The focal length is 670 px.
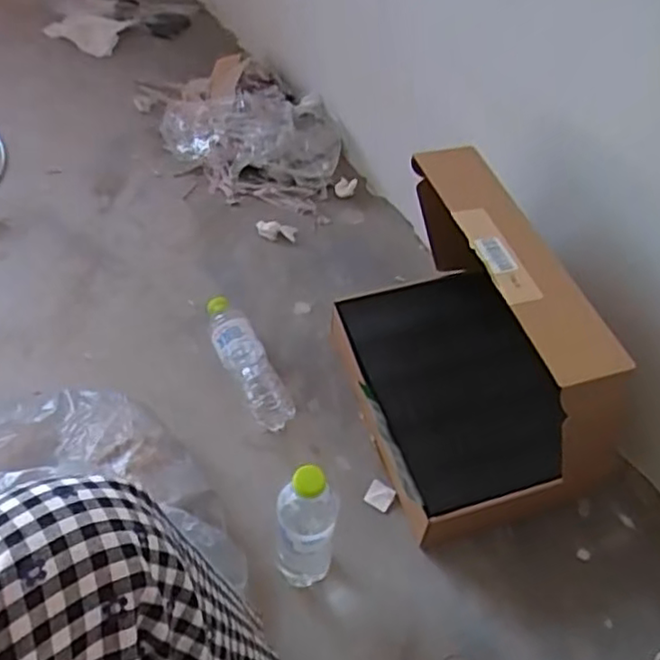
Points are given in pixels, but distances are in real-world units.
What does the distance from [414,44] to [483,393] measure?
2.886ft

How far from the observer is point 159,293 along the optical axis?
1063mm

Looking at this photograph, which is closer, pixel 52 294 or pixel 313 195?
pixel 52 294

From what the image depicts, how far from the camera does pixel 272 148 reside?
1.175 meters

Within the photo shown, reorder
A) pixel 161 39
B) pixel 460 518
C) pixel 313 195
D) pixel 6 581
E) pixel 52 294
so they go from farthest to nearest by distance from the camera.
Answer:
1. pixel 161 39
2. pixel 313 195
3. pixel 52 294
4. pixel 460 518
5. pixel 6 581

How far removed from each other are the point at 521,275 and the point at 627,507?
41.0cm

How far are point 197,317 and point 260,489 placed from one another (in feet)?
0.900

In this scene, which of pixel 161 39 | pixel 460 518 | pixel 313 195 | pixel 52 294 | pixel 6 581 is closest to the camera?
pixel 6 581

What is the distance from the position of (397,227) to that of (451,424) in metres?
0.432

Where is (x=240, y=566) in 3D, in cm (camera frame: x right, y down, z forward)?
(-9.1, 23.9, 67.7)

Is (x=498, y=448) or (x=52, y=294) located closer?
(x=498, y=448)

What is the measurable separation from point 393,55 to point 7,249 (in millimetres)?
895

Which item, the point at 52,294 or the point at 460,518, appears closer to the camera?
the point at 460,518

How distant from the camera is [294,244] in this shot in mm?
1113

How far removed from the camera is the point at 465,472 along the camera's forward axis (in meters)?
0.806

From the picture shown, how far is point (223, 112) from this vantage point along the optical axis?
1177 millimetres

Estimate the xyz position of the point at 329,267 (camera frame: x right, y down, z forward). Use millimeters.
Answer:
(-1, -102, 1091)

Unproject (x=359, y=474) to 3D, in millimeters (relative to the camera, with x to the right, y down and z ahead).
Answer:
(39, 195, 900)

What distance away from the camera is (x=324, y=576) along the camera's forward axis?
80.0cm

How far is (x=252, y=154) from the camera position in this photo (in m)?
1.177

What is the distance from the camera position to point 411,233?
1146 millimetres

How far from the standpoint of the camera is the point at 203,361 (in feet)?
3.131

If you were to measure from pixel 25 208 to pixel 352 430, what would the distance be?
2.231 ft
